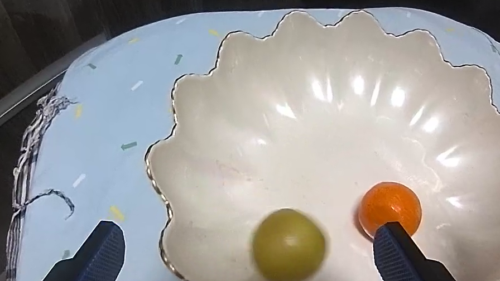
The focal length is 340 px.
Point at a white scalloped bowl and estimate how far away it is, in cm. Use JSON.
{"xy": [309, 113], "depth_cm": 29.6}
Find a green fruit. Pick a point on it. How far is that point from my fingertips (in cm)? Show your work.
Where the fingertips would meet: pixel (246, 221), depth ≈ 13.1 cm
Green fruit: pixel (288, 241), depth ≈ 19.6 cm
Forward = object depth - fingertip depth = 19.6 - 13.1 = 6.5 cm
Right of the fingertips ≈ 2.5 cm
Down from the fingertips ≈ 3.1 cm
Distance = √(forward² + right² + down²) = √(6.5² + 2.5² + 3.1²) = 7.6 cm
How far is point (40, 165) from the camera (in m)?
0.267
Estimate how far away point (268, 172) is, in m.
0.268
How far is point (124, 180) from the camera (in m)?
0.267
